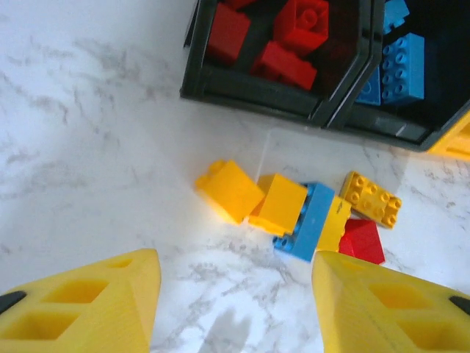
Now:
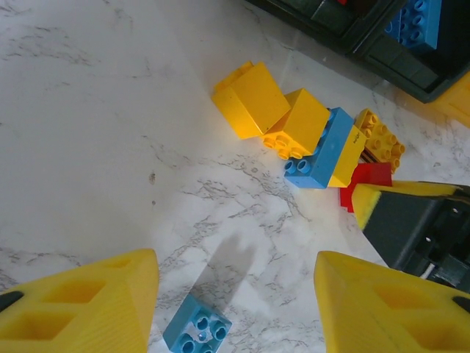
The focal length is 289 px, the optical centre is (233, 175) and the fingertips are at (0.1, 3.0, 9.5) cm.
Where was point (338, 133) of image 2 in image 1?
[319, 207]
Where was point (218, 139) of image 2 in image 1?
[204, 225]
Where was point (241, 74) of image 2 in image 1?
[214, 174]
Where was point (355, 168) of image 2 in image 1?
[342, 236]
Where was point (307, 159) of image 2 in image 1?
[288, 238]
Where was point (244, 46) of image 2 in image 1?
[222, 137]
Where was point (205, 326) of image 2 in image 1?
out of view
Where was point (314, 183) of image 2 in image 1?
[298, 258]
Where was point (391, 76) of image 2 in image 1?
[375, 137]
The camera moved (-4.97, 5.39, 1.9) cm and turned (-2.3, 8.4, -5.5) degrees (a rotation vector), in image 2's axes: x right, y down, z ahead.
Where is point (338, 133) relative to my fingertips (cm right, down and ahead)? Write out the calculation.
Match in image 1: (319, 207)
Lens distortion: small
Without the rotation = (319, 207) rotated by (2.3, -8.4, 5.5) degrees = (272, 200)
Disparity in y = 200 - 133 = 67 px
Pixels from centre = 200 - 175 = 25 px
Depth = (focal length · move down - pixels from centre · move ahead) / disparity = (289 · 5.39 - 25 · 1.9) / 67 = (1557.71 - 47.5) / 67 = 1510.21 / 67 = 22.5 cm
Right of the camera = (x - centre x) · depth / focal length = (338 - 233) · 22.5 / 289 = 8.2 cm
Down from the camera = (y - centre y) · depth / focal length = (133 - 175) · 22.5 / 289 = -3.3 cm
Offset = (right, down, depth) - fingertips = (8.2, -3.3, 22.5) - (0.1, 3.0, 9.5) = (8.1, -6.3, 13.0) cm
Is that point where the fingertips would close? no
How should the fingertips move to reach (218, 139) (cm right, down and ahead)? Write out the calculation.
Match in image 1: (204, 225)
Lens distortion: small
Without the rotation = (204, 225) rotated by (2.3, -8.4, 5.5) degrees = (156, 209)
Disparity in y = 209 - 139 = 70 px
Pixels from centre = 209 - 175 = 34 px
Depth = (focal length · move down - pixels from centre · move ahead) / disparity = (289 · 5.39 - 34 · 1.9) / 70 = (1557.71 - 64.6) / 70 = 1493.11 / 70 = 21.3 cm
Right of the camera = (x - centre x) · depth / focal length = (218 - 233) · 21.3 / 289 = -1.1 cm
Down from the camera = (y - centre y) · depth / focal length = (139 - 175) · 21.3 / 289 = -2.7 cm
Offset = (right, down, depth) - fingertips = (-1.1, -2.7, 21.3) - (0.1, 3.0, 9.5) = (-1.2, -5.7, 11.8) cm
Is that point where the fingertips would close? no
